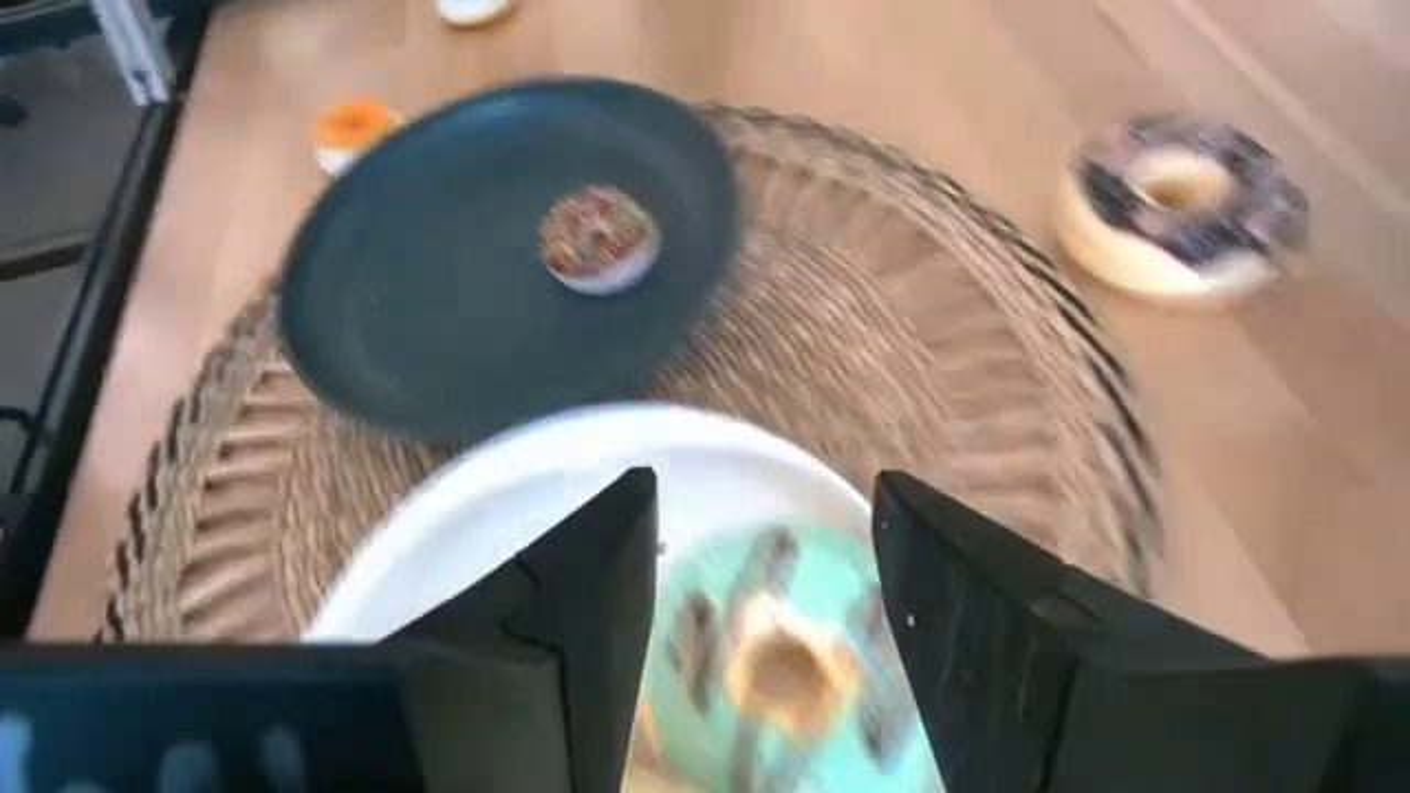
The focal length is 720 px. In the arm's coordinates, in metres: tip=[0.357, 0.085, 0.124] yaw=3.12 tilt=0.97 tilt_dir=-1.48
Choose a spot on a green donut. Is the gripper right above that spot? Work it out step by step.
Green donut: pixel (761, 628)
Where the gripper would land: (802, 666)
Gap right in the image ~ -0.010 m
Gap up in the image ~ 0.010 m
Image right, in the arm's axes = (cos(yaw), sin(yaw)) = (cos(3.12), sin(3.12)) = (-1.000, 0.022)
Image up, in the arm's axes = (-sin(yaw), cos(yaw)) = (-0.022, -1.000)
Move = gap right * image right + gap up * image up = -0.010 * (-1.000, 0.022) + 0.010 * (-0.022, -1.000) = (0.010, -0.010) m
Goal = tip + move = (0.357, 0.085) + (0.010, -0.010) = (0.367, 0.075) m
Distance to move = sqrt(0.010**2 + (-0.010)**2) = 0.014 m
Lined up (within 0.02 m)? 0.014 < 0.02, so yes
